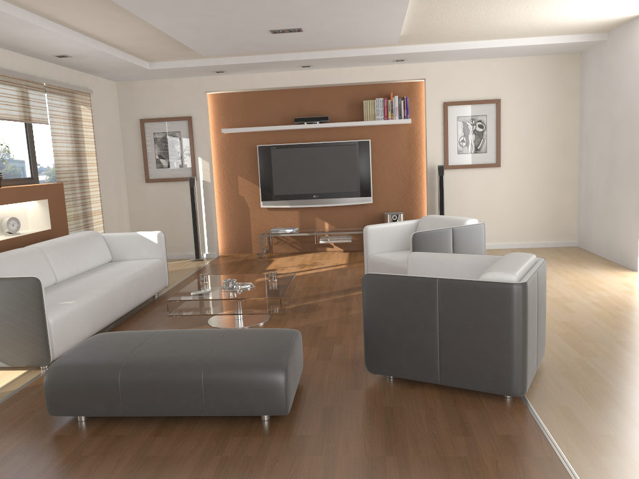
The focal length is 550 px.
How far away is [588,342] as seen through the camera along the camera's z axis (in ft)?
12.4

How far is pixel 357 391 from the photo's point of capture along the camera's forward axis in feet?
10.4

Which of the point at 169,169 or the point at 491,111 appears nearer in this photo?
the point at 491,111

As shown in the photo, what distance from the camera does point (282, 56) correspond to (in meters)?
6.64

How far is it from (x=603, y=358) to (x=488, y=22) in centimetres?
356

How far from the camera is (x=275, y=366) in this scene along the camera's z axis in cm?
277

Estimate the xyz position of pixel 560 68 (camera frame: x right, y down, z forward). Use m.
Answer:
(3.11, -2.20, 7.14)

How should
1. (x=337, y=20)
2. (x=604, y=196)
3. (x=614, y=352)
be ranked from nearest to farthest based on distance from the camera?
(x=614, y=352), (x=337, y=20), (x=604, y=196)

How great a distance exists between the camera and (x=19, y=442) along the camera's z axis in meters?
2.76

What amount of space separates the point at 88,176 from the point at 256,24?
321cm

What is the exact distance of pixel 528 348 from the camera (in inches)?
114

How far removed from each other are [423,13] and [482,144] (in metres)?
2.74

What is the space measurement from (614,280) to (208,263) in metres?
4.84

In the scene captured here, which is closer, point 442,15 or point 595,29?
point 442,15

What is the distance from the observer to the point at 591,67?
6.77 meters

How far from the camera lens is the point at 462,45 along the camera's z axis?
6.44 metres

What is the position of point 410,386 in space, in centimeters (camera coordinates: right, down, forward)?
(53, 85, 321)

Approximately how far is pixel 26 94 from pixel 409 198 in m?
4.85

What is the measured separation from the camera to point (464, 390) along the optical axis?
311cm

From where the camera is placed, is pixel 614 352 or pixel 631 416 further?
pixel 614 352

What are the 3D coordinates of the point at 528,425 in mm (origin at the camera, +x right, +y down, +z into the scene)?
(1017, 904, 2687)

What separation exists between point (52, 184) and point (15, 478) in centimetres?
407

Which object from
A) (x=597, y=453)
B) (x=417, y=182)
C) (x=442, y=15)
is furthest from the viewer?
(x=417, y=182)
